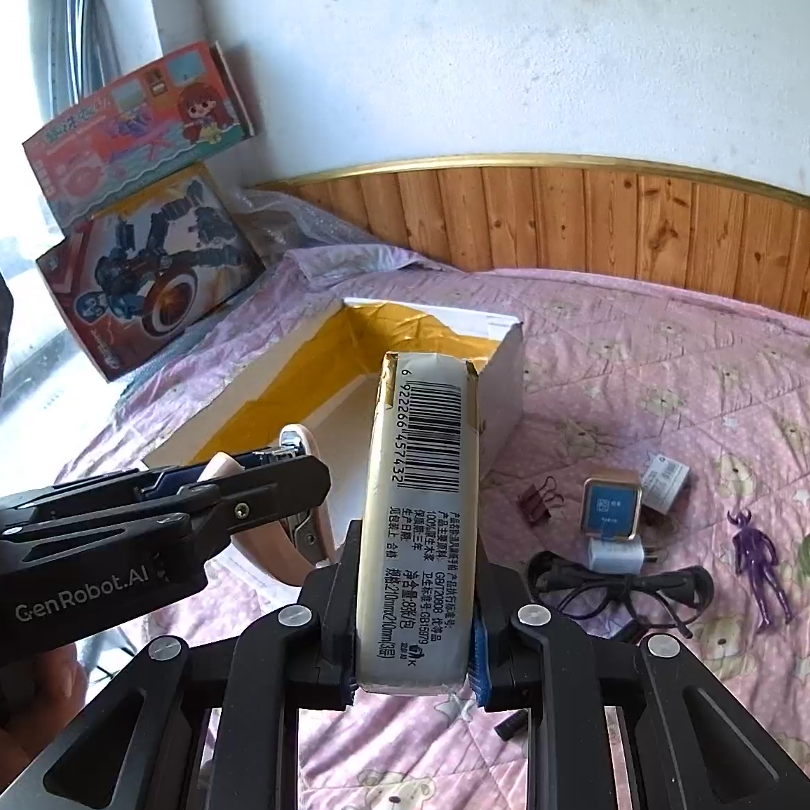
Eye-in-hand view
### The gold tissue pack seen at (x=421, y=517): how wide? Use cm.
2.4 cm

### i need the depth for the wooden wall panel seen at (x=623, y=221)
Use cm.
59.9 cm

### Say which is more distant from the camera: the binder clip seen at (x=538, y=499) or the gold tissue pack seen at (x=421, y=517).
The binder clip

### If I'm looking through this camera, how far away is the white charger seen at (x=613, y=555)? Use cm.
29.6 cm

